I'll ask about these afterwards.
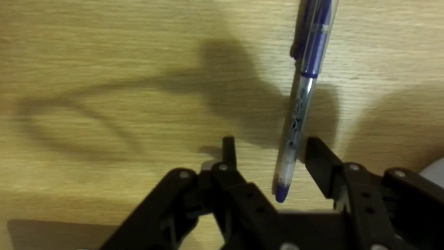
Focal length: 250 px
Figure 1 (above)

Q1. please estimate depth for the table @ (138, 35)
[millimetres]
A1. About 139 mm.

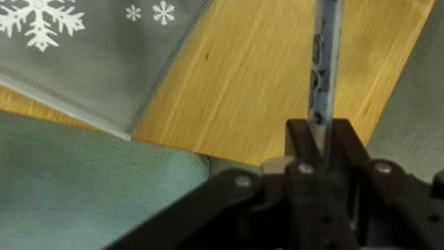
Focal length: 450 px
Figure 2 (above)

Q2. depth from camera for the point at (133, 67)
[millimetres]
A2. Maybe 241 mm.

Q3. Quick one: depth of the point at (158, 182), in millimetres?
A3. Looks like 608 mm.

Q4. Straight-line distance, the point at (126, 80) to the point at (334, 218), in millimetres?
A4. About 169 mm apart.

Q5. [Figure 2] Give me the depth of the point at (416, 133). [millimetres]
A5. It's 395 mm away.

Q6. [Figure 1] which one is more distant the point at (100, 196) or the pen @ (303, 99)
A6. My answer is the point at (100, 196).

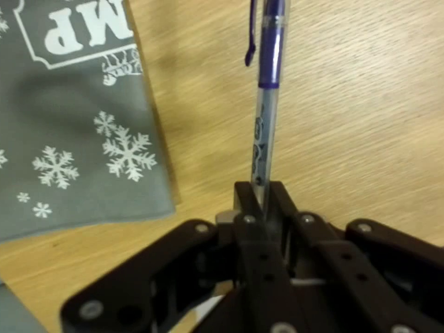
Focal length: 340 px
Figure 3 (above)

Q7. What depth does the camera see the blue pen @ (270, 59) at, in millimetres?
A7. That's 137 mm.

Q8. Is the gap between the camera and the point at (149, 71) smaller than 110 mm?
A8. no

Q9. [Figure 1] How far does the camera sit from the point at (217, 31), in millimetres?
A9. Around 138 mm.

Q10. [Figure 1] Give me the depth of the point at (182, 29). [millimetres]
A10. The point at (182, 29) sits about 138 mm away.

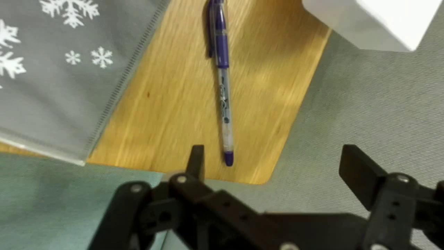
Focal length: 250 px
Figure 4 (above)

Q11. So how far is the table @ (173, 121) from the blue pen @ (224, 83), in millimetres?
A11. That's roughly 50 mm.

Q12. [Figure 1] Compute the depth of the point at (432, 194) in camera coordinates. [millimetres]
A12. Maybe 103 mm.

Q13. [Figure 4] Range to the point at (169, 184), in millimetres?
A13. Its depth is about 112 mm.

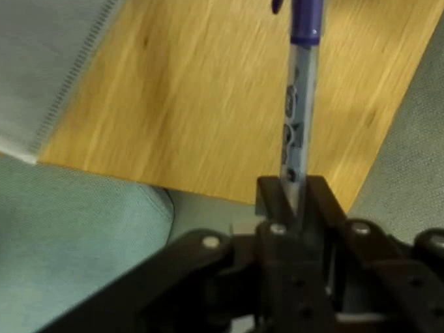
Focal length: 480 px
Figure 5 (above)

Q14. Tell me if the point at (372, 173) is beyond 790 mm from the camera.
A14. no

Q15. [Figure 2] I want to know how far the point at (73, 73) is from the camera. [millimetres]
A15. Roughly 233 mm.

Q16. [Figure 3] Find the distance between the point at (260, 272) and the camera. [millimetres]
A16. About 92 mm from the camera.

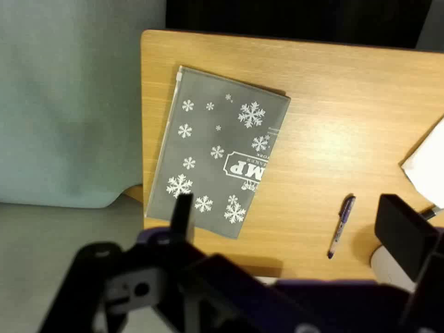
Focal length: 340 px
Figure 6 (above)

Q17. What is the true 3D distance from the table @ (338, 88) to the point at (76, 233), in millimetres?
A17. Close to 720 mm.

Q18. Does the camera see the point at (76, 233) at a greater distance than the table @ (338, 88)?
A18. yes

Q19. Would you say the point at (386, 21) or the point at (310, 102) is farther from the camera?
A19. That would be the point at (386, 21).

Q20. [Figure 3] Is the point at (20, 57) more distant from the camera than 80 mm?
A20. yes

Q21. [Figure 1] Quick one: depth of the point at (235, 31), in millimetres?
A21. Looks like 138 mm.

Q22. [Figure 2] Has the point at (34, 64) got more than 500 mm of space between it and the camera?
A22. no

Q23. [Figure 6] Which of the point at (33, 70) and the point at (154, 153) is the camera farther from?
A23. The point at (33, 70) is farther.

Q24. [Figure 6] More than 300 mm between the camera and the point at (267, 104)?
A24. yes

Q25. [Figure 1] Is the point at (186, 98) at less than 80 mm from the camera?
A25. no

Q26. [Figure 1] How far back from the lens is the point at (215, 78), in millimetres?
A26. It's about 149 mm away.

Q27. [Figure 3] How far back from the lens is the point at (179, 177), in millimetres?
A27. 252 mm or so.

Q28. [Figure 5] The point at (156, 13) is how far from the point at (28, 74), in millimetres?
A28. Close to 55 mm.

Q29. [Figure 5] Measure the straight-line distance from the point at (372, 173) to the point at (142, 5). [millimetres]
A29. Just about 251 mm.

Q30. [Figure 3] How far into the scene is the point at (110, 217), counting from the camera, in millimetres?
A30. Roughly 246 mm from the viewpoint.

